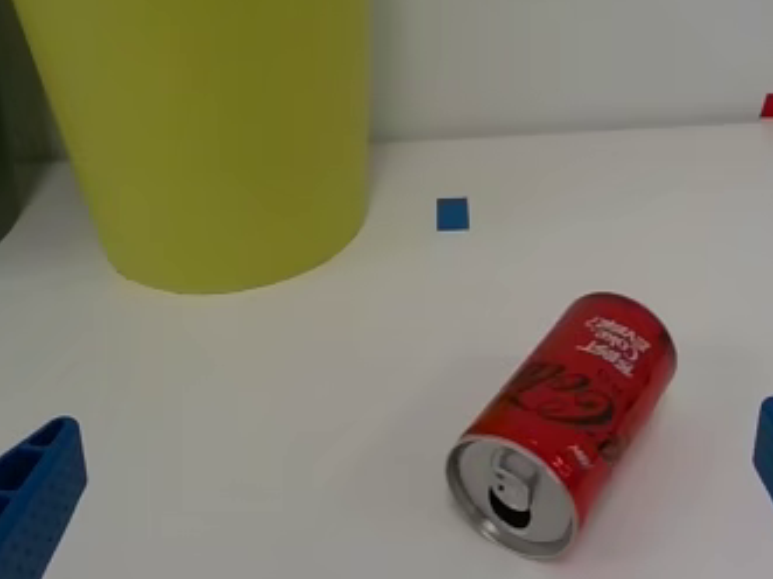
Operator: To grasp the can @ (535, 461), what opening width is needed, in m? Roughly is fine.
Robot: About 0.05 m
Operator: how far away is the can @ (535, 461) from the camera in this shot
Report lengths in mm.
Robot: About 310 mm
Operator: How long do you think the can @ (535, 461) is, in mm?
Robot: About 111 mm
